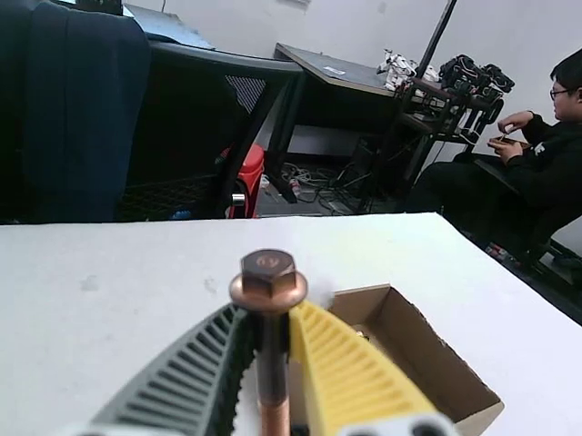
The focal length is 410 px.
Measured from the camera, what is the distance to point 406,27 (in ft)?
7.37

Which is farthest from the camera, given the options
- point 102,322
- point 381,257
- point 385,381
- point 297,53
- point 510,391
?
point 297,53

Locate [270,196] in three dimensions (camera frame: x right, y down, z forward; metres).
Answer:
(-0.108, -0.111, 1.992)

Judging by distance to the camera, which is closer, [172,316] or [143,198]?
[172,316]

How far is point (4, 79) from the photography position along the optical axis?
1.348 ft

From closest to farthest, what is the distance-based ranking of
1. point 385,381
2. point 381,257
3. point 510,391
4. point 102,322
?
1. point 385,381
2. point 102,322
3. point 510,391
4. point 381,257

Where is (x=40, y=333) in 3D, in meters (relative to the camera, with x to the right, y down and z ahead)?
(-0.209, 0.095, 0.341)

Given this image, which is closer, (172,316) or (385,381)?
(385,381)

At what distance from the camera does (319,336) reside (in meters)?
0.10

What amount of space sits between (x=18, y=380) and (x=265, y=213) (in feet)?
5.12

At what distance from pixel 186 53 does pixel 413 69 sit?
1789 millimetres

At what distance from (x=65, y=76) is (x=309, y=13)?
5.942 feet

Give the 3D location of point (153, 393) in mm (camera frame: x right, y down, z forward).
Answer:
(-29, 37, 87)

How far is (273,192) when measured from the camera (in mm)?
2031

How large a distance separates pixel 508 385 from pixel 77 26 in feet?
1.97

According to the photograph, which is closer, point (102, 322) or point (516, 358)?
point (102, 322)

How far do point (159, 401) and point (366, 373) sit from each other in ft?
0.14

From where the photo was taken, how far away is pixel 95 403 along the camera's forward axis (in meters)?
0.30

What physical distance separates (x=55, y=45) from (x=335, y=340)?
0.44 meters

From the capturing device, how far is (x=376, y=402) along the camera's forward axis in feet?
0.26

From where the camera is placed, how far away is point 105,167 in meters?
0.48

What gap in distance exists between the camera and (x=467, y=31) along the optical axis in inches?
92.08

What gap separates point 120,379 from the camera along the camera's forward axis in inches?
12.66
